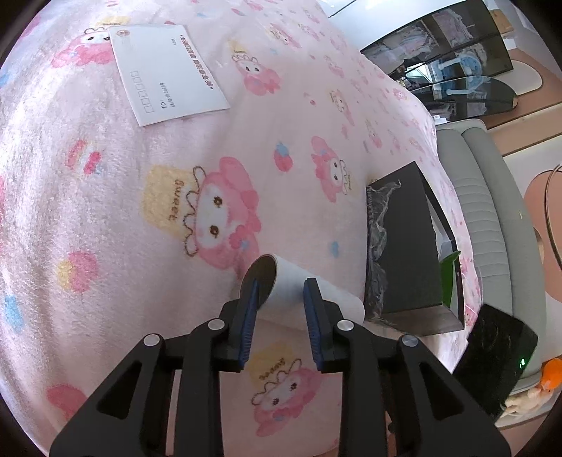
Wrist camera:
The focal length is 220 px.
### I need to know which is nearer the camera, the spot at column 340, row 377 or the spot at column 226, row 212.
spot at column 226, row 212

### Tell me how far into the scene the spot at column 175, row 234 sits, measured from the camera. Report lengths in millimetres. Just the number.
118

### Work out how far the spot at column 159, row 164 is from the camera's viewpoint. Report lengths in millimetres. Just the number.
117

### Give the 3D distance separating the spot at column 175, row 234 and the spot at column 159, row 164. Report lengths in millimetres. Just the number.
46

